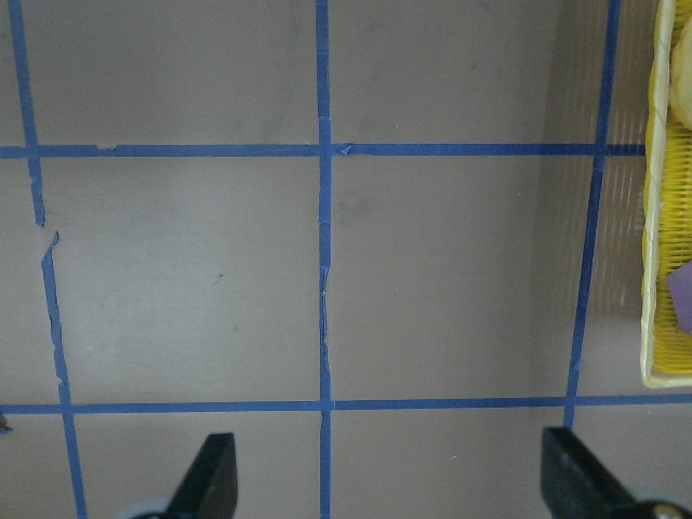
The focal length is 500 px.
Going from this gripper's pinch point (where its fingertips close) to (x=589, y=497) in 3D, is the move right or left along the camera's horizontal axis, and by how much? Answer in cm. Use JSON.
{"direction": "right", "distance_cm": 4.4}

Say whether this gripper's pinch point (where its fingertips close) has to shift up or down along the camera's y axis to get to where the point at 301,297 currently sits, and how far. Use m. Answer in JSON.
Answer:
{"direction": "up", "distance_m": 0.024}

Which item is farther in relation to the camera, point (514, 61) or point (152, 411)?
point (152, 411)

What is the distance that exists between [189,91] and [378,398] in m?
0.32

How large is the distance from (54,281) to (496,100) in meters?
0.42

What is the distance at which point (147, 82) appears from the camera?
1.343 feet

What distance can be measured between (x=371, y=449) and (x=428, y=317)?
0.482 feet

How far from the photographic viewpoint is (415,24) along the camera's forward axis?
0.41 metres

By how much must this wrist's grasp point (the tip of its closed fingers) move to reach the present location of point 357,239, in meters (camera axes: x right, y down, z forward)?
(-0.003, -0.077, 0.285)

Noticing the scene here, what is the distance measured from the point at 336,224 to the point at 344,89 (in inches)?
4.46

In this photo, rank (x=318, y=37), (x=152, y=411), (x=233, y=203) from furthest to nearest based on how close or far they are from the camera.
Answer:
(x=152, y=411) > (x=233, y=203) > (x=318, y=37)

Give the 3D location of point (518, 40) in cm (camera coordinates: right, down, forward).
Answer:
(14.0, -18.1, 41.1)

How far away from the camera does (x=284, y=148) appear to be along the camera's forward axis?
42.5cm

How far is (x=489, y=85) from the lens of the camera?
0.42 metres

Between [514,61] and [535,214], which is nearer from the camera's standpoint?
[514,61]

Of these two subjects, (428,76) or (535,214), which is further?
(535,214)

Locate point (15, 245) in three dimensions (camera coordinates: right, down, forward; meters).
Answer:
(-0.290, -0.013, 0.437)

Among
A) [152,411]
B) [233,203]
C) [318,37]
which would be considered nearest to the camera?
[318,37]

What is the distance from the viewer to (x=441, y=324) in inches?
18.41

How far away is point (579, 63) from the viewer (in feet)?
1.36

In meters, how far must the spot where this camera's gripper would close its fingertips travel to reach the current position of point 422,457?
0.37

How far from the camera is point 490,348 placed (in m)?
0.47

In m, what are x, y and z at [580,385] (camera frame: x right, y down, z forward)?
(0.226, 0.121, 0.487)

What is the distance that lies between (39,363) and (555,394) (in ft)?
1.61

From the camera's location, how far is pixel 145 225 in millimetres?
437

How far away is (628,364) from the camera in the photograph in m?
0.48

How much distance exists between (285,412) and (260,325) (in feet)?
0.30
